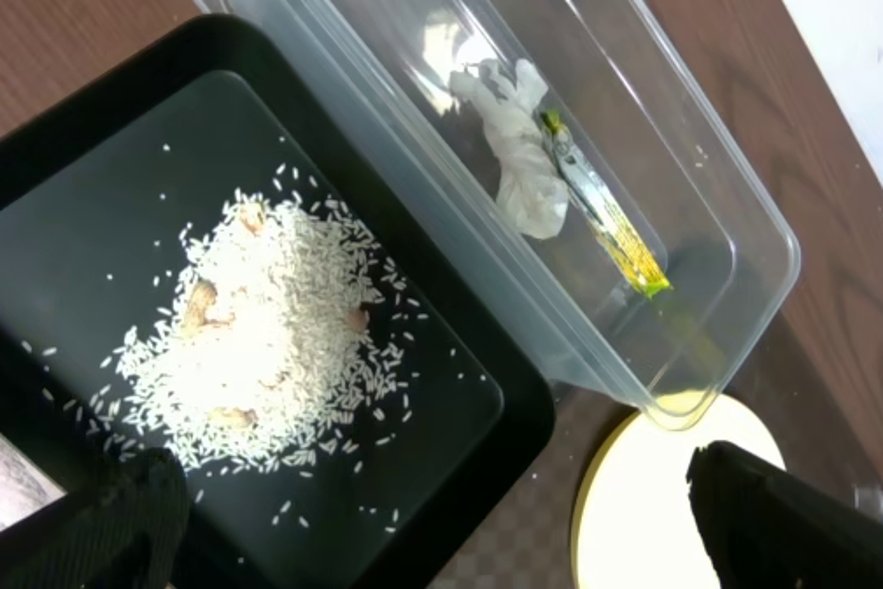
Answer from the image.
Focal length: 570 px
* **TCP lateral offset to the black tray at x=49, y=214:** 0.17 m left
* **axial distance tip to the black tray:** 0.17 m
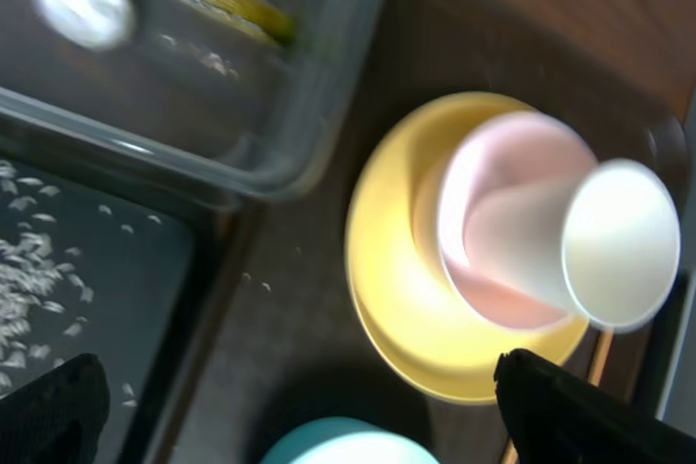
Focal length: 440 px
* **TCP lateral offset to the small white cup:** 0.13 m right
* **axial distance tip to the small white cup:** 0.12 m
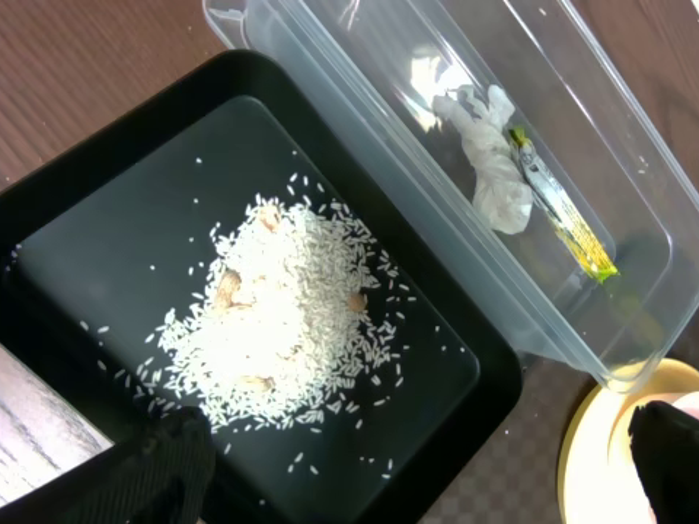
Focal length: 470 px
* **TCP lateral offset to the black tray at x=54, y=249:** 0.19 m left
* **axial distance tip to the black tray:** 0.16 m
